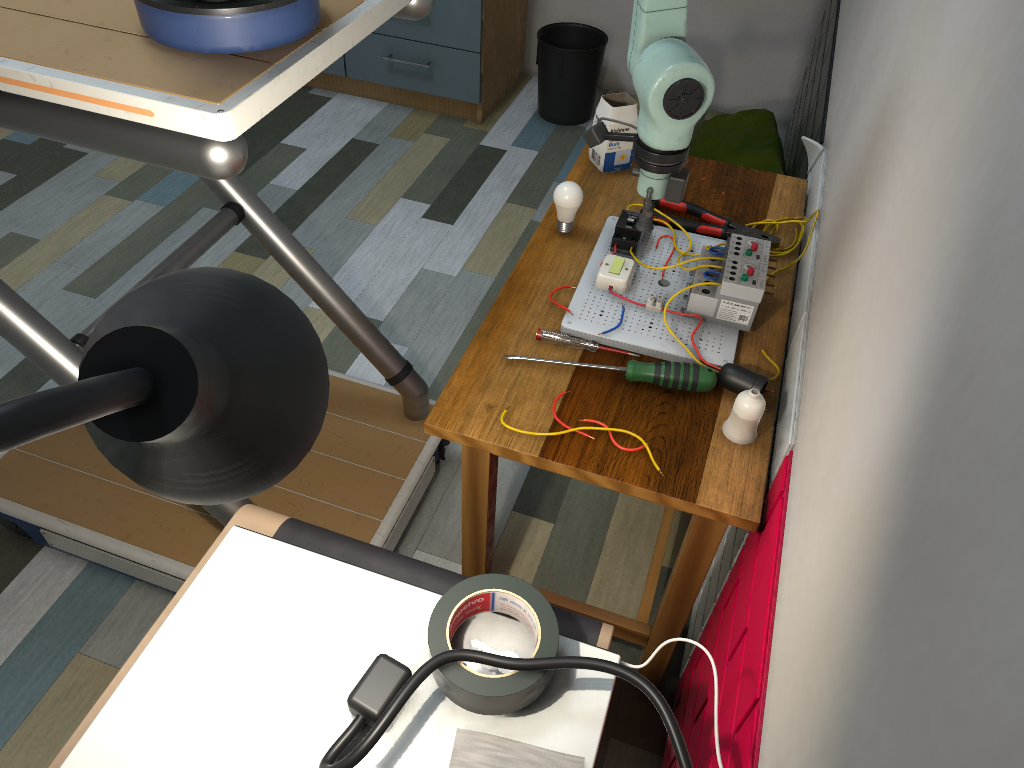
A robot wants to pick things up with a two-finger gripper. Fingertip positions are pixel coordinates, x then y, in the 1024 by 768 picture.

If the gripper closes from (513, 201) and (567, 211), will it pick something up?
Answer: No

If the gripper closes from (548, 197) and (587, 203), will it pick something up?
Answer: Yes

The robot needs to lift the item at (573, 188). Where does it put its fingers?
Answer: [[546, 200], [587, 207]]

